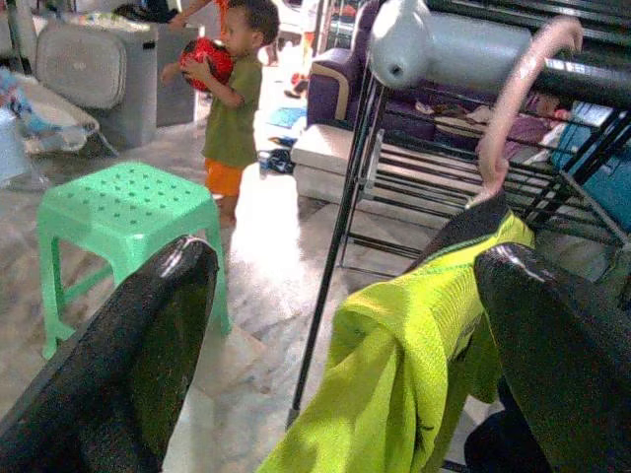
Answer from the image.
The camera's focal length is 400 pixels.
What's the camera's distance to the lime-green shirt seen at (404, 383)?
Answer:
roughly 155 millimetres
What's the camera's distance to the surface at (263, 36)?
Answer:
roughly 1197 millimetres
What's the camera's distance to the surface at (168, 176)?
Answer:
roughly 851 millimetres
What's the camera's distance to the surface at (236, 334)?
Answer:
roughly 1037 millimetres
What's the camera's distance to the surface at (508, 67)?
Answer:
roughly 179 millimetres
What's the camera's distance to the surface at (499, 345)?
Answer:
roughly 95 millimetres
